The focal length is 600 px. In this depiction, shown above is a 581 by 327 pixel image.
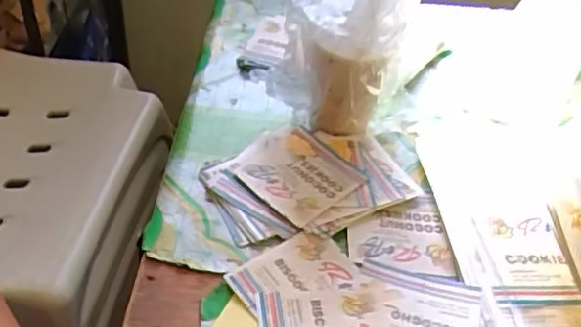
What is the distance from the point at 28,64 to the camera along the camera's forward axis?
2.219ft

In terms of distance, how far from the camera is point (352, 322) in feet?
1.158

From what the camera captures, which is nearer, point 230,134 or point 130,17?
point 230,134

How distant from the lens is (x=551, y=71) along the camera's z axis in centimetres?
54.4

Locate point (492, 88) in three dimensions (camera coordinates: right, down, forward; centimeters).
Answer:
(16.6, -6.3, 52.0)

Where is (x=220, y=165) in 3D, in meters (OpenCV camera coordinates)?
(-0.050, 0.002, 0.429)

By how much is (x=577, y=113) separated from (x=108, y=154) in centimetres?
41.5

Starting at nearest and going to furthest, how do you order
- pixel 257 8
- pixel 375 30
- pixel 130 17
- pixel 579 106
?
pixel 375 30 → pixel 579 106 → pixel 257 8 → pixel 130 17

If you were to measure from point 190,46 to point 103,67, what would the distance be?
1.747 feet

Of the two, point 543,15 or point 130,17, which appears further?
point 130,17

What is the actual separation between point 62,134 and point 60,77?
8.6 cm

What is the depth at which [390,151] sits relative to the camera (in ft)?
1.536

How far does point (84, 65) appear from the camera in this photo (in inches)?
26.27

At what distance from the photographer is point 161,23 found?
45.32 inches

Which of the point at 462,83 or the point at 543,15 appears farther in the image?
the point at 543,15

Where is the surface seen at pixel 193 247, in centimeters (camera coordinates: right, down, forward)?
(-6.2, 5.3, 38.2)

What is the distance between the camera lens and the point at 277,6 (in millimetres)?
571

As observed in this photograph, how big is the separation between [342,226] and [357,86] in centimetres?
9.5

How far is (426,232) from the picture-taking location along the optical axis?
41.4 cm

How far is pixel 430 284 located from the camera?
37.8 cm

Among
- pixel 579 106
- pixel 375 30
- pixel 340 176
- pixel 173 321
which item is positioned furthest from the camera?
pixel 579 106

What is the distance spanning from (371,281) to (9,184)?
1.249 feet

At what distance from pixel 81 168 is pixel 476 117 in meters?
0.359
